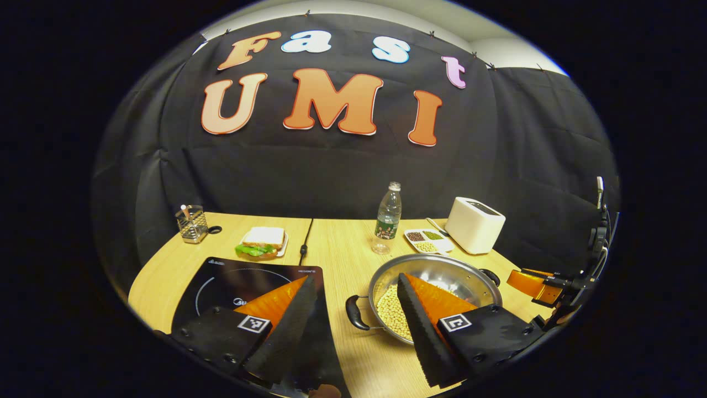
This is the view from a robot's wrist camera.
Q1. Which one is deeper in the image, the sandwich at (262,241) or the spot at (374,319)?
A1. the sandwich at (262,241)

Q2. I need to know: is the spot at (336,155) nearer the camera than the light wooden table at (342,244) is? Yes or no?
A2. no

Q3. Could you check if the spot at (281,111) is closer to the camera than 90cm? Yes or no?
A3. yes

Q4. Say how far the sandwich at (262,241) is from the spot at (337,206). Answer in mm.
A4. 349mm

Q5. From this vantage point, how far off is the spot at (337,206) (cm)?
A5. 69.6cm

